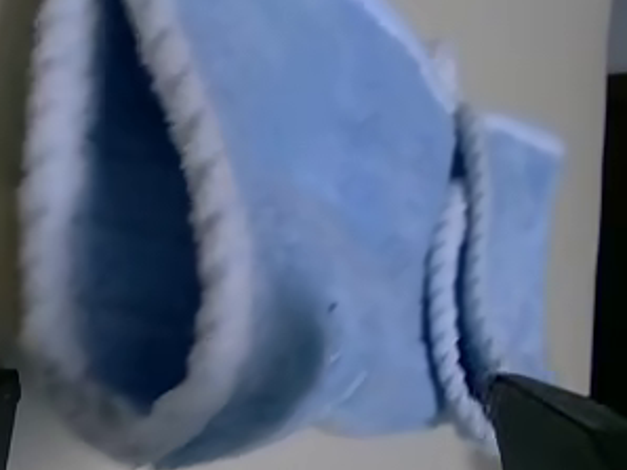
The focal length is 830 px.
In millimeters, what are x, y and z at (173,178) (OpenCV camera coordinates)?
(-22, -9, 132)

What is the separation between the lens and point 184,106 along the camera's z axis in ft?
0.373

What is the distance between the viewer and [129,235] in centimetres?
12.3

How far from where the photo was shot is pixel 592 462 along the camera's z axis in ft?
0.310

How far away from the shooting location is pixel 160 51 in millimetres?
115

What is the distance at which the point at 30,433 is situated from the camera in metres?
0.122

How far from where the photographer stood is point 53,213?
110 mm

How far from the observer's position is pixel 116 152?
12.1 cm

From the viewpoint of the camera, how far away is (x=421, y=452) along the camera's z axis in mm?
303

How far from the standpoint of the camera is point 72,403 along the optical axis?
110 millimetres
